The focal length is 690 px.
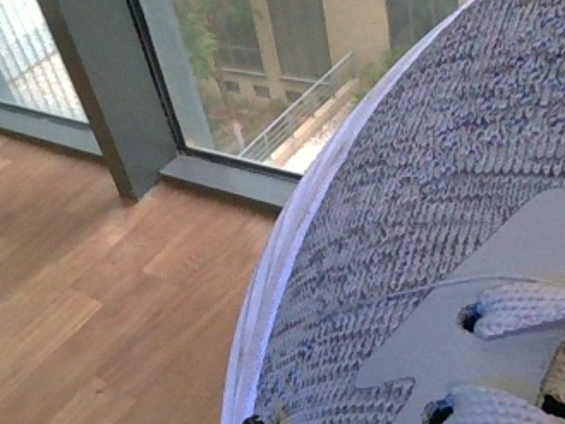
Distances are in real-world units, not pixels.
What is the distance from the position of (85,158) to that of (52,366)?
25.73 inches

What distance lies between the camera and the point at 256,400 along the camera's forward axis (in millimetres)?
98

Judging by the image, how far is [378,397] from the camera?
8.3 cm

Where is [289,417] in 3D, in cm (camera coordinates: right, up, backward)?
(0.1, -2.7, -8.9)

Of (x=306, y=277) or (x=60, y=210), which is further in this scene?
(x=60, y=210)

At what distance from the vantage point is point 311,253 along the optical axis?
0.372 ft

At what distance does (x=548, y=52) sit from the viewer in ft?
0.392

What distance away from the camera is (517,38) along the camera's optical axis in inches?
4.84

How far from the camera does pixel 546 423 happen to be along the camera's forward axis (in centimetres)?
7.0

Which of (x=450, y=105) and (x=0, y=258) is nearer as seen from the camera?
(x=450, y=105)

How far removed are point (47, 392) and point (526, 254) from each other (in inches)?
40.62

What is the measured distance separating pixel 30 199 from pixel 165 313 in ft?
1.811

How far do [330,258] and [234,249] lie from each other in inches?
43.95

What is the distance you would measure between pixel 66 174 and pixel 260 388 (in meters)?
1.529

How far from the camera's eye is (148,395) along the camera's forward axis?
38.14 inches

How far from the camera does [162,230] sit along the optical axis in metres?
1.301

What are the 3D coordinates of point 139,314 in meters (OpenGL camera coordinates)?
(-0.239, -0.172, -1.120)

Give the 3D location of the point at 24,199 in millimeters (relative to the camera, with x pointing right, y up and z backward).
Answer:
(-571, 28, -1485)

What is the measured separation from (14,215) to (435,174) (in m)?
1.458

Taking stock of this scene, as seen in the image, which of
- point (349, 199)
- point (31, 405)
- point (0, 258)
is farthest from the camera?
point (0, 258)

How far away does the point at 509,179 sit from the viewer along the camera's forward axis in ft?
0.349

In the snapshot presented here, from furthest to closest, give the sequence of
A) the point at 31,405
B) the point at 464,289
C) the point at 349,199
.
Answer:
the point at 31,405 → the point at 349,199 → the point at 464,289

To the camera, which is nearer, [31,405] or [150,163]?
[31,405]
